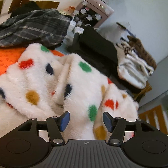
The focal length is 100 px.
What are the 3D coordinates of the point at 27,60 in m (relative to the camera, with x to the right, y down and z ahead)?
(-0.131, -0.055, 0.191)

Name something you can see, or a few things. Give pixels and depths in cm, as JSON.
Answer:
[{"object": "grey plaid garment", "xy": [27, 28], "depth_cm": 23.6}, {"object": "white fluffy garment", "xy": [75, 80], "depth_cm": 19.6}, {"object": "dark block", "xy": [98, 44], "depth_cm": 42.9}]

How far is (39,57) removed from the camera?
0.720 feet

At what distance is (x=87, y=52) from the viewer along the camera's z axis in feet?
1.364

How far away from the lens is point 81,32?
643mm

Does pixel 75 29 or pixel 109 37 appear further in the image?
pixel 109 37

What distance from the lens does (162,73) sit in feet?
3.416

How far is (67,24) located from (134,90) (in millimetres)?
536

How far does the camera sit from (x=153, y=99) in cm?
103.2

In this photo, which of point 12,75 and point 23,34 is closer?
point 12,75

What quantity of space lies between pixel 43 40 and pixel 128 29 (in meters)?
0.884

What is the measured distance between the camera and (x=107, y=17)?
2.168ft

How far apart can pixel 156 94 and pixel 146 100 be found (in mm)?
174

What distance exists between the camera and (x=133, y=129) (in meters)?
0.081

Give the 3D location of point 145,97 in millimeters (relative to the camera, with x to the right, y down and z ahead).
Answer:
(872, 176, 1167)

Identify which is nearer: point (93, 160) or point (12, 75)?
point (93, 160)

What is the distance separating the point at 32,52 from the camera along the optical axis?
21.2cm

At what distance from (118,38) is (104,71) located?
1.010 ft
